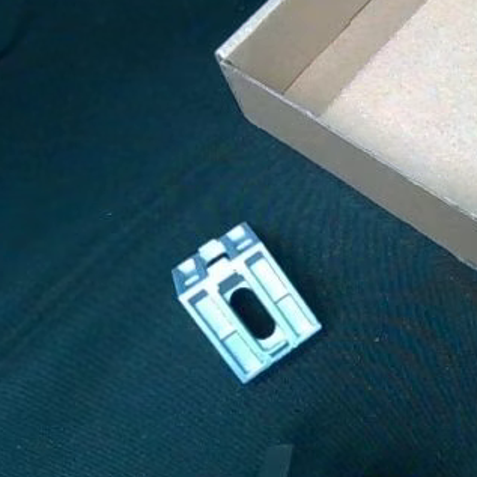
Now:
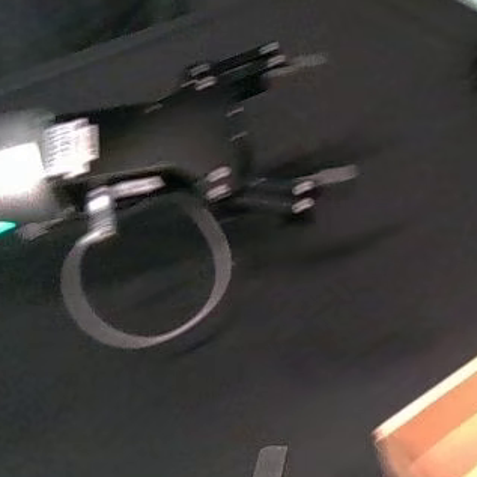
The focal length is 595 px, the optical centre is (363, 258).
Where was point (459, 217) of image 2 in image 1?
out of view
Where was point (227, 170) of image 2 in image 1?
out of view
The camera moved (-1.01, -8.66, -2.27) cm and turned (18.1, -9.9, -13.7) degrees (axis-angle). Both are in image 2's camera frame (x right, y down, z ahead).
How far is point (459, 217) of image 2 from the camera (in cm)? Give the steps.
Same point in image 1: out of view, so can't triangulate
Depth by eye ≈ 41.2 cm
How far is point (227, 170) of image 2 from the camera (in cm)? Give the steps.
Same point in image 1: out of view, so can't triangulate
Depth by eye ≈ 29.4 cm
